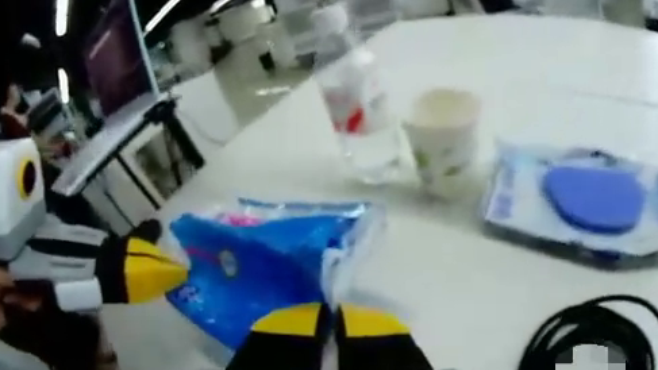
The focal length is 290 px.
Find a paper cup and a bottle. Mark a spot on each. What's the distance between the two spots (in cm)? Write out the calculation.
Paper cup: at (439, 126), depth ≈ 19.3 cm
Bottle: at (346, 68), depth ≈ 22.5 cm
Difference across the image ≈ 8.4 cm
Depth difference = 22.5 − 19.3 = 3.2 cm
Distance = √(difference across the image² + depth difference²) = √(8.4² + 3.2²) = 9.0 cm
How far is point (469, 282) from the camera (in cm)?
17.4
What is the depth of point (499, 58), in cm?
43.8
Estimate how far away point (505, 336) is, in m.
0.134
